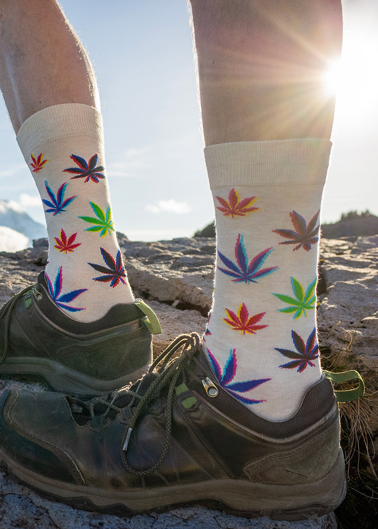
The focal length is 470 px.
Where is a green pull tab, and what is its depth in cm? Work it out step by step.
Pixel: (346, 378)
Edges: (324, 370), (361, 396)
Span in pixels = sqrt((361 - 324)**2 + (396 - 370)**2) = 45 px
True span ~ 4.2 cm
Depth = focal length * true span / span in pixels = 470 * 4.2 / 45 = 43.9 cm
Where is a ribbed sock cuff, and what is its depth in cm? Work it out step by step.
Pixel: (267, 162)
Edges: (206, 165), (328, 159)
Span in pixels = sqrt((328 - 206)**2 + (165 - 159)**2) = 122 px
True span ~ 9.4 cm
Depth = focal length * true span / span in pixels = 470 * 9.4 / 122 = 36.2 cm
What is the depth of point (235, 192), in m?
0.377
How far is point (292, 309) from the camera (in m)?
0.397
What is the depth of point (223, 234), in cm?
39.8
